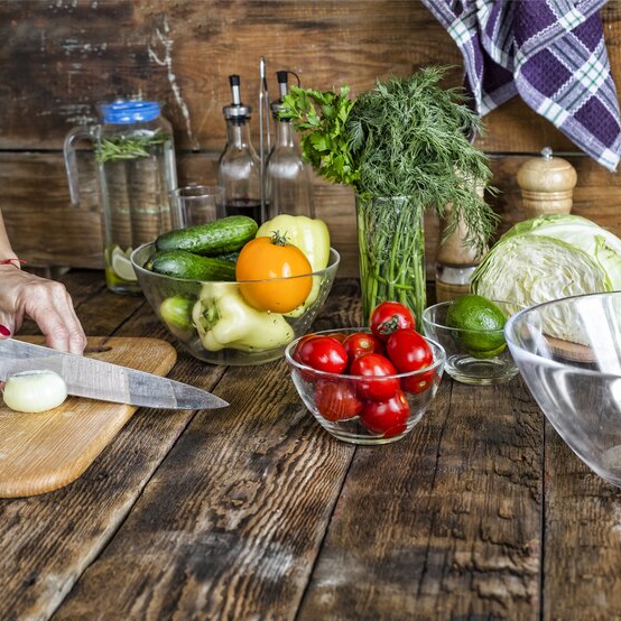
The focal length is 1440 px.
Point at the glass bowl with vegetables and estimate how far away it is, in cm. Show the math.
Location: (239, 285)
Opposite edges: (147, 296), (335, 271)
Span in pixels = √((335 − 147)² + (296 − 271)²) = 190 px
Physical span ≈ 18.9 cm
Depth = focal length × physical span / span in pixels = 1440 × 18.9 / 190 = 143.2 cm
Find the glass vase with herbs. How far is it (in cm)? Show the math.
Location: (398, 173)
Opposite edges: (371, 90), (420, 318)
Span in pixels = √((420 − 371)² + (318 − 90)²) = 233 px
Physical span ≈ 22.4 cm
Depth = focal length × physical span / span in pixels = 1440 × 22.4 / 233 = 138.4 cm
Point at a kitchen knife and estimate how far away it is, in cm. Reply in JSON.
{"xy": [81, 371], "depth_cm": 132.9}
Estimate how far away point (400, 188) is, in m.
1.376
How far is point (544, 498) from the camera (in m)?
1.162
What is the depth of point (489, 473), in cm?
120.3
